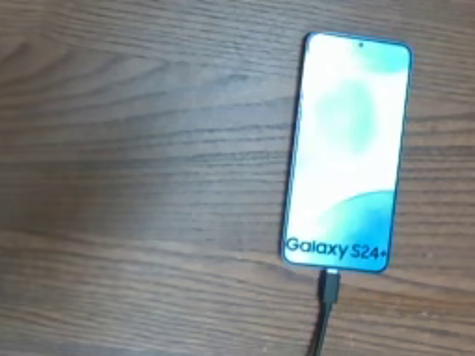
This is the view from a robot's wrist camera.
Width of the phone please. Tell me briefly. 7.5 centimetres, roughly.
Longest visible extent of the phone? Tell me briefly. close to 15.6 centimetres
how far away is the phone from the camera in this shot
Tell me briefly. About 41.0 centimetres.
